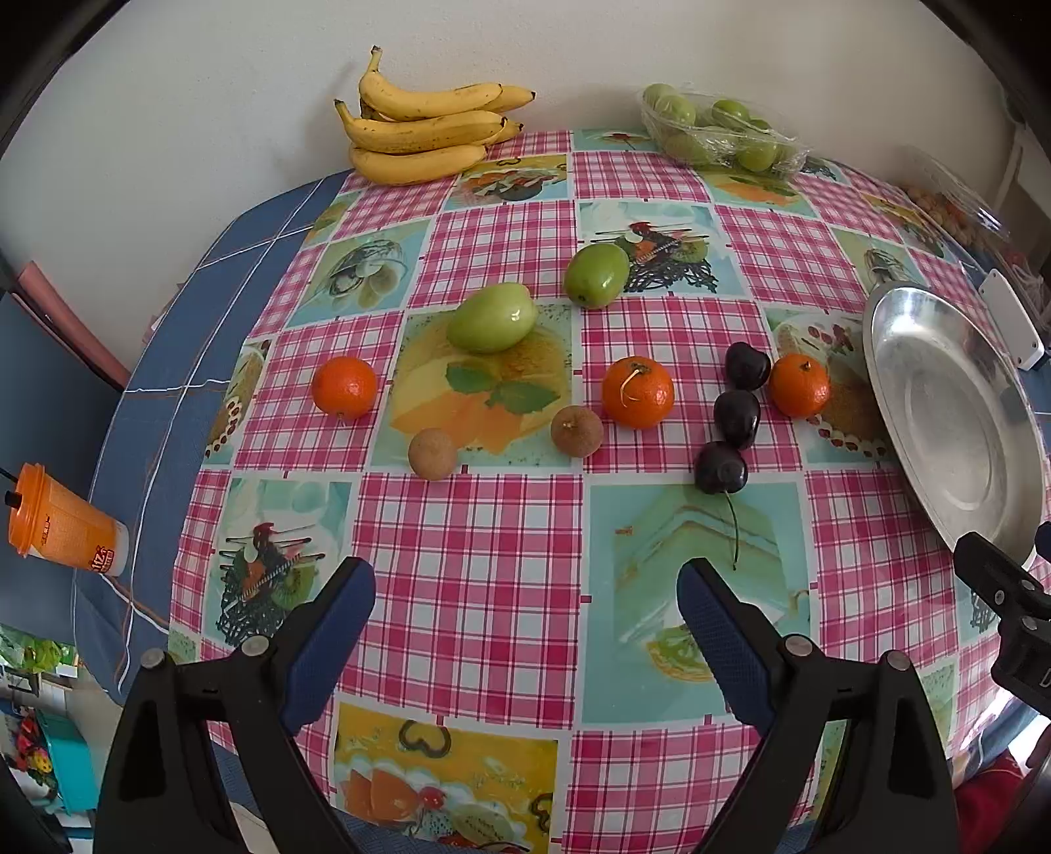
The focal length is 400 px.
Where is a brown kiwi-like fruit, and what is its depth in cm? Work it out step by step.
Position in the image: (575, 425)
Edge pixels: (557, 412), (595, 450)
Apparent size = √((595 - 557)² + (450 - 412)²) = 54 px
Actual size ≈ 2.6 cm
Depth = focal length · actual size / apparent size = 400 · 2.6 / 54 = 19.3 cm
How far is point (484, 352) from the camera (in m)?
0.229
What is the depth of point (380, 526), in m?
0.205
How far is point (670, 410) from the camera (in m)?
0.209
